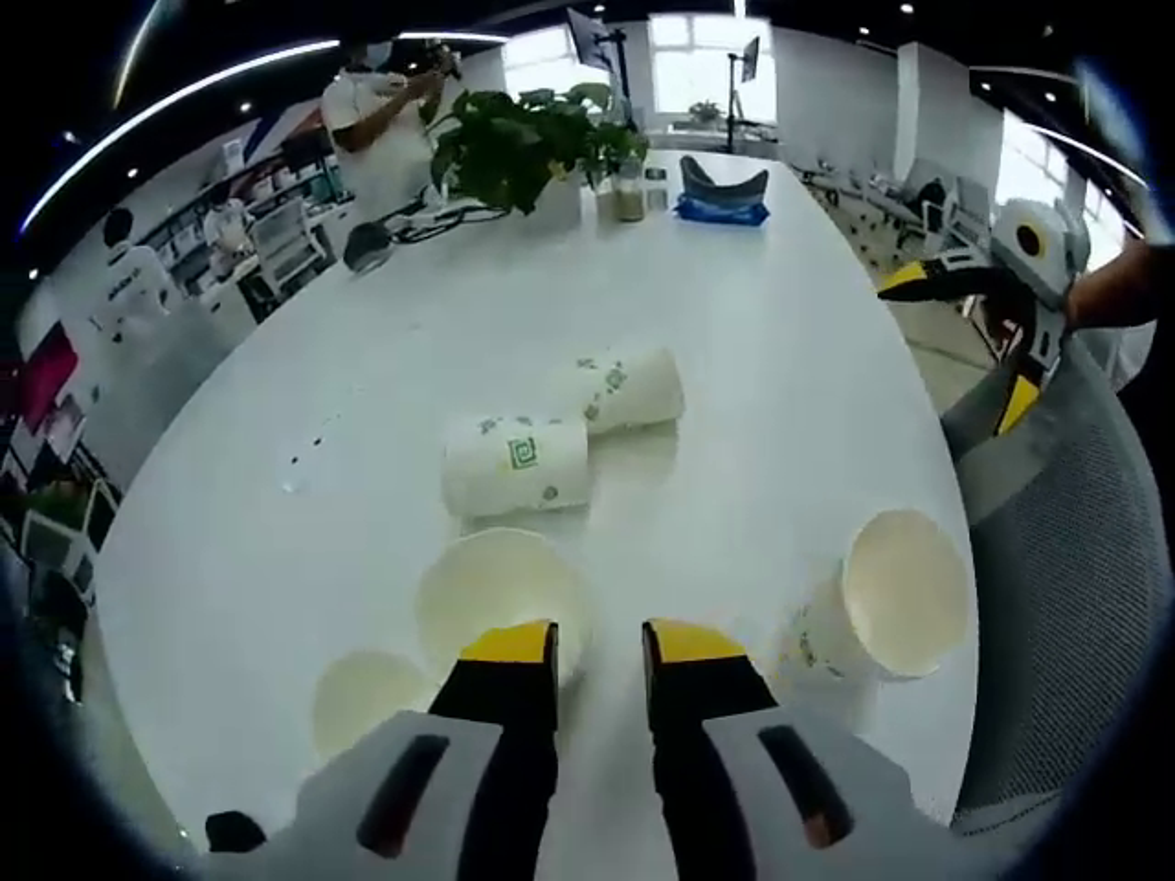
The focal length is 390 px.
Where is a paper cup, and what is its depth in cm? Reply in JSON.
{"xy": [507, 463], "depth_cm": 21.7}
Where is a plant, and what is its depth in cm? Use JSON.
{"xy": [503, 147], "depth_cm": 47.5}
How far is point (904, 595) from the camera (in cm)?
12.5
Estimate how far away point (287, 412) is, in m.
0.390
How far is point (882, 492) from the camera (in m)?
0.238
